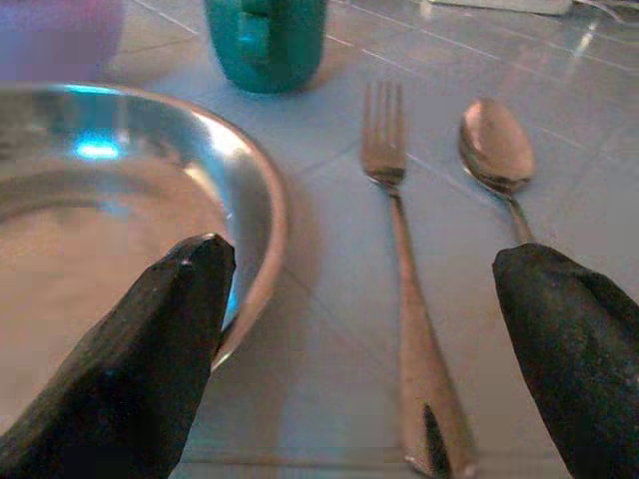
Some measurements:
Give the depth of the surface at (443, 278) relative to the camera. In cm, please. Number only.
15.2

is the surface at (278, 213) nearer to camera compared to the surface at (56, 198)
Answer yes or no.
yes

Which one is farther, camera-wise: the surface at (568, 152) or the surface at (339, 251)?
surface at (568, 152)

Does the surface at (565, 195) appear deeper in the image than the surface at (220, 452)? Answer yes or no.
yes

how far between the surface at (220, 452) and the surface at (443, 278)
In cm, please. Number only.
9.5

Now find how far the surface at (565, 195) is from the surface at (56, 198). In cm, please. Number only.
23.3

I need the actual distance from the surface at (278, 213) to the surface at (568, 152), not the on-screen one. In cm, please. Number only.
19.4

